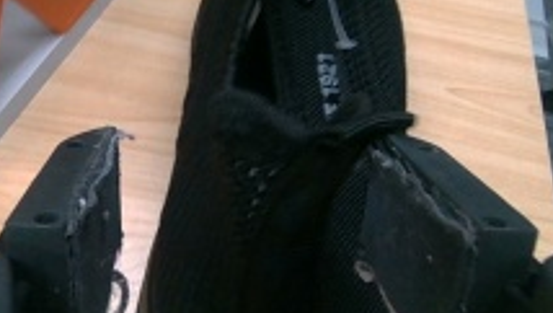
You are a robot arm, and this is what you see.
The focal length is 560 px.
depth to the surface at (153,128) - 0.253 metres
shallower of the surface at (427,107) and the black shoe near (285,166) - the black shoe near (285,166)
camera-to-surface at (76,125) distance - 0.247 metres
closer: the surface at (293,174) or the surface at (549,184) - the surface at (293,174)
